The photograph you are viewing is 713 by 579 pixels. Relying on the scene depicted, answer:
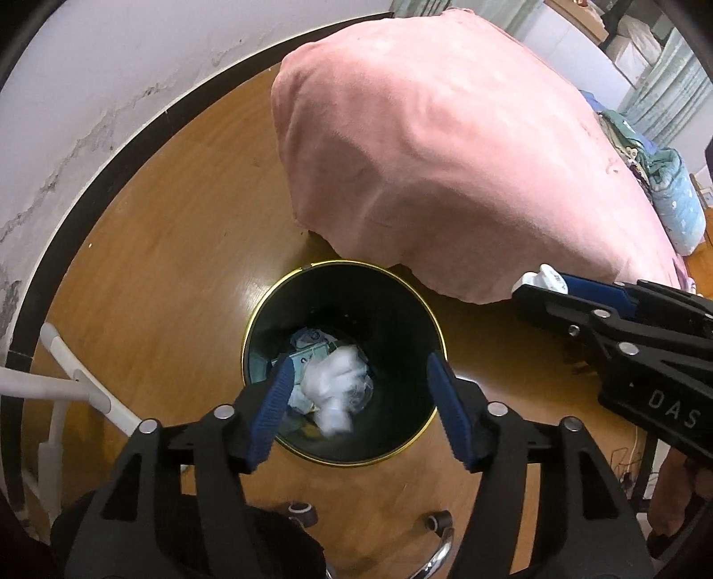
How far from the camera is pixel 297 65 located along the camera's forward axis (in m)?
0.24

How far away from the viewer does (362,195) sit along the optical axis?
0.30m

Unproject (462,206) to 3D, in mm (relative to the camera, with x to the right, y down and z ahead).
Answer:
(105, -82, 252)

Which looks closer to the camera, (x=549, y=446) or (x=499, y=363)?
(x=549, y=446)

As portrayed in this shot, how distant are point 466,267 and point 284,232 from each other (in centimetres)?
41.4

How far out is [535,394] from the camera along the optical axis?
0.58 meters

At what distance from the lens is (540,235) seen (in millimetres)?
244

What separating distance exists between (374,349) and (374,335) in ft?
0.11

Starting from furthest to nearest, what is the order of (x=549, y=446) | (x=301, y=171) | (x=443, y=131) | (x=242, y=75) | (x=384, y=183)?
(x=242, y=75)
(x=301, y=171)
(x=384, y=183)
(x=443, y=131)
(x=549, y=446)

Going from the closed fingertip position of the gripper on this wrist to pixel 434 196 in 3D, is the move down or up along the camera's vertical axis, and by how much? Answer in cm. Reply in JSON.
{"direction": "up", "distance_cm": 12.6}

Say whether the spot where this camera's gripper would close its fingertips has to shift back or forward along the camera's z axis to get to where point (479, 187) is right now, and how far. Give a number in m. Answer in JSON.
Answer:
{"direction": "forward", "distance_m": 0.103}

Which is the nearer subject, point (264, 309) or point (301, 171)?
point (264, 309)

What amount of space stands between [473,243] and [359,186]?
145mm

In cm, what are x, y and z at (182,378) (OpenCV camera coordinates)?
(-33.9, 17.4, 43.3)

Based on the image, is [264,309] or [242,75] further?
[242,75]

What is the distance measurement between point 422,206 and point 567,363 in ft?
2.52

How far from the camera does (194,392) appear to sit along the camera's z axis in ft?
1.42

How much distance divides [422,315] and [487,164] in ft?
0.66

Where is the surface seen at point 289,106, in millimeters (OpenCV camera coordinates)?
(-80, -217, 267)

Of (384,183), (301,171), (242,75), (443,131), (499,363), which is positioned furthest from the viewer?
(242,75)

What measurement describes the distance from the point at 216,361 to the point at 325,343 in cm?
21.7

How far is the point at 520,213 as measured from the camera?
23.5 cm

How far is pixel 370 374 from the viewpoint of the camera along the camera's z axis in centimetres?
49.7

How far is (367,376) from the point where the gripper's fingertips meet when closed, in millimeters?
383

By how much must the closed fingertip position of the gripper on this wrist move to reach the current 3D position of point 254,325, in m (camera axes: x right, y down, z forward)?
(-0.111, 0.005, 0.149)

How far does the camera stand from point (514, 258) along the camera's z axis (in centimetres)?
28.3

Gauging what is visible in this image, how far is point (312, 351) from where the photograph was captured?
47.0 cm
